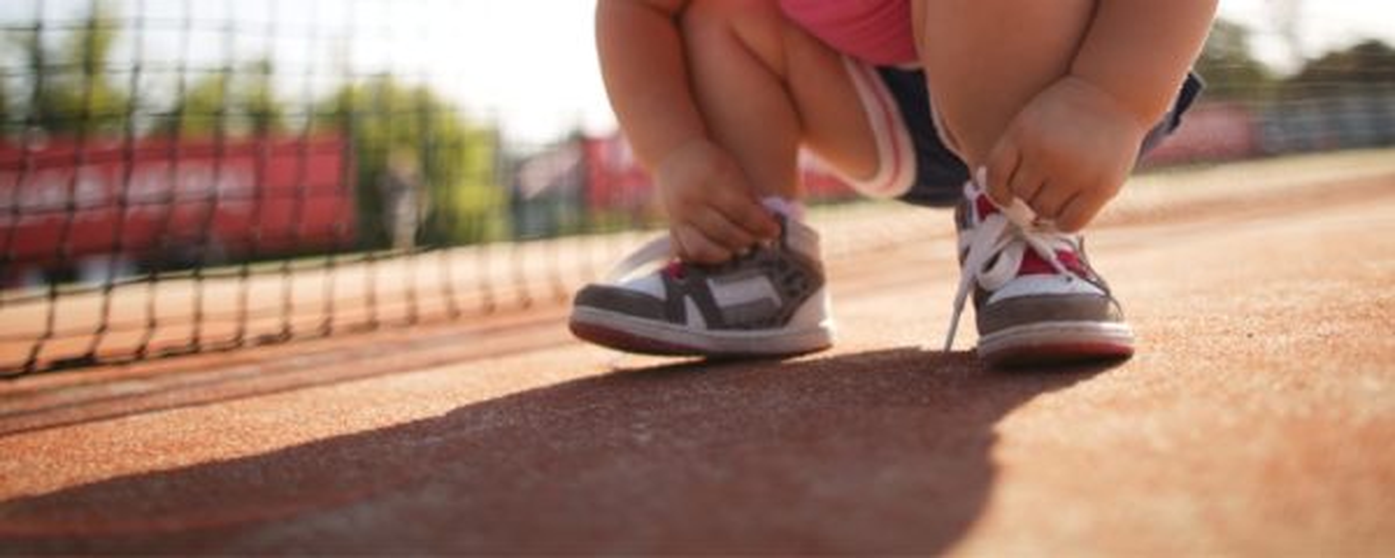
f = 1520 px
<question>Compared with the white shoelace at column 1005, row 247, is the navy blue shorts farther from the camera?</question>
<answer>Yes</answer>
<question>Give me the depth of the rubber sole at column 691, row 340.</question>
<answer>About 0.873 metres</answer>
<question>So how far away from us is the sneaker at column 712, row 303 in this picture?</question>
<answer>About 0.881 metres</answer>
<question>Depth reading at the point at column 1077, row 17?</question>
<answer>About 0.772 metres</answer>
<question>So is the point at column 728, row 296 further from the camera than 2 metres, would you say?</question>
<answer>No</answer>
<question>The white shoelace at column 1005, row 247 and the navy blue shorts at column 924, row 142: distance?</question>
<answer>About 0.202 metres</answer>
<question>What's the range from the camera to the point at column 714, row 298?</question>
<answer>About 0.882 metres</answer>
